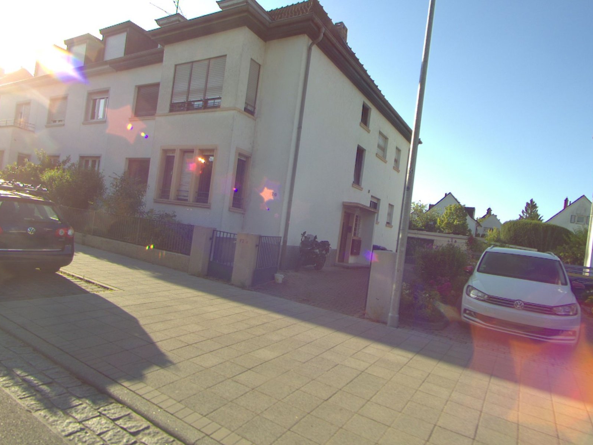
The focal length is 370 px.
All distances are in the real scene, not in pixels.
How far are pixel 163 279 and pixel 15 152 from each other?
58.3ft

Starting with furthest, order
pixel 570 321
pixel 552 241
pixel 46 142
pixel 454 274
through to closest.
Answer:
pixel 552 241
pixel 46 142
pixel 454 274
pixel 570 321

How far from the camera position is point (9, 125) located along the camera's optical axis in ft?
74.8

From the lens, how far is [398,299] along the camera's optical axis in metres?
6.15

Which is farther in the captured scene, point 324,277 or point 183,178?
point 183,178

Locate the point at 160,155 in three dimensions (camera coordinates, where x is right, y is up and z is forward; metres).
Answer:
(-4.83, 2.27, 13.16)

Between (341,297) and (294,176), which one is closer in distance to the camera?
(341,297)

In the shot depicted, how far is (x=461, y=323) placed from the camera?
6.79 meters

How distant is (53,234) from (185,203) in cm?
590

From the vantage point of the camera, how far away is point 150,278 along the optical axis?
26.1ft

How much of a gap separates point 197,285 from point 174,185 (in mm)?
5825

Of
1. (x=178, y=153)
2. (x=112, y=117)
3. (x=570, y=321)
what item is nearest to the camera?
(x=570, y=321)

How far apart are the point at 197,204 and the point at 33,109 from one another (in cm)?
1596

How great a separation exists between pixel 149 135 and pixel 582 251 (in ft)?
68.6

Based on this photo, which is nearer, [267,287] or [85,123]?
[267,287]

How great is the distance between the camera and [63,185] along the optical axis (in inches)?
510

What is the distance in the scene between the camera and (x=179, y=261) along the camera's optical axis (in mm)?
9305

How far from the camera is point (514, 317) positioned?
5827 mm

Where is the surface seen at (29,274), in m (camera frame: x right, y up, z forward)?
(-5.12, -0.97, 7.07)

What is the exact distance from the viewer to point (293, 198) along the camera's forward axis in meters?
11.9

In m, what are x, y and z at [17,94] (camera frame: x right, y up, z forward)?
(-16.86, 7.40, 22.55)

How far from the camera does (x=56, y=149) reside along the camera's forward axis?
19.4 m

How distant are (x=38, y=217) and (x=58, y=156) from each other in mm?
15641
